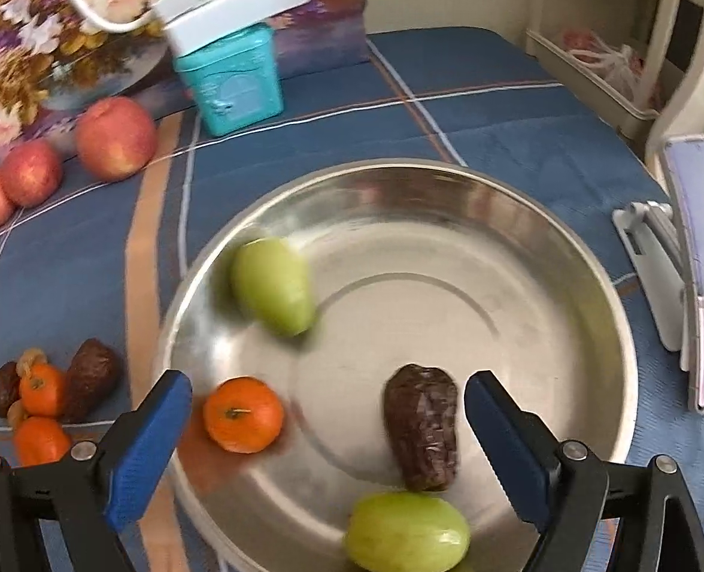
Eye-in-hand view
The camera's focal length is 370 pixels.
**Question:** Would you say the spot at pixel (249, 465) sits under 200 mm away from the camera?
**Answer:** yes

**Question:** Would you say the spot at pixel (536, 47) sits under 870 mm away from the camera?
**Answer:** yes

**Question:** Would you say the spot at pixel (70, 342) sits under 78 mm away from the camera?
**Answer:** no

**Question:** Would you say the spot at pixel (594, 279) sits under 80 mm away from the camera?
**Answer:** no

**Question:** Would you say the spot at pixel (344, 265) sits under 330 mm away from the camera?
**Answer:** yes

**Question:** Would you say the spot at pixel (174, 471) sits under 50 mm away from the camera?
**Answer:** no

